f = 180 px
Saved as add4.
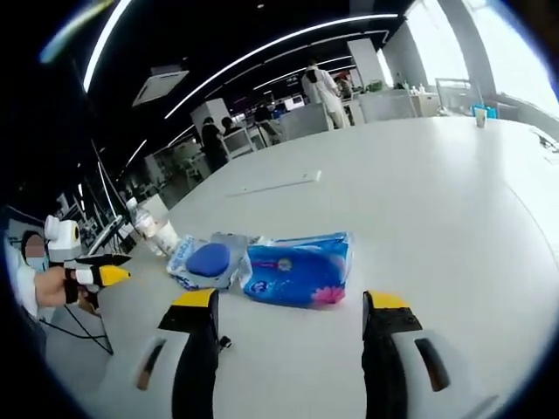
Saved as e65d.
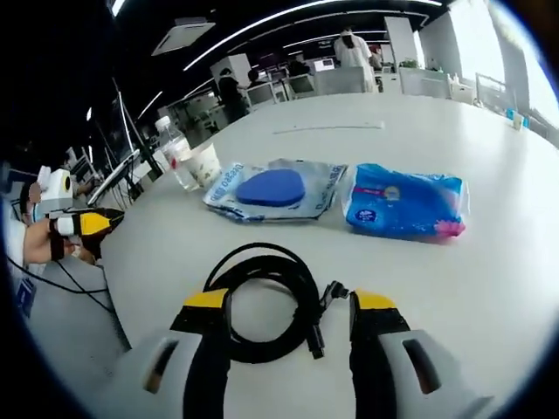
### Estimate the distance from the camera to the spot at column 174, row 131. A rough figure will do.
1 foot.

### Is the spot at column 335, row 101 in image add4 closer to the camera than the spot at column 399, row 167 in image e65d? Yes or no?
No.

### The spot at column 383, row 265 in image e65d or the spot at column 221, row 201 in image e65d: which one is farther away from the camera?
The spot at column 221, row 201 in image e65d.

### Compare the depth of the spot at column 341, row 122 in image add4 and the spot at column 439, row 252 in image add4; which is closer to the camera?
The spot at column 439, row 252 in image add4.

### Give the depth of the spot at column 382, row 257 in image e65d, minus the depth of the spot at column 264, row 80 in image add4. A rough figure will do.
-14 feet.

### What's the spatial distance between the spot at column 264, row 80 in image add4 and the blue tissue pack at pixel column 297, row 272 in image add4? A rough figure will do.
19 feet.

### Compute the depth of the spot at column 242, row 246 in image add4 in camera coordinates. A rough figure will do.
1 foot.

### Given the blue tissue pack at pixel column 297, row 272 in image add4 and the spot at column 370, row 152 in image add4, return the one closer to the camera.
The blue tissue pack at pixel column 297, row 272 in image add4.

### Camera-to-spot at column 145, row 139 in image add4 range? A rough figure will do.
13 feet.

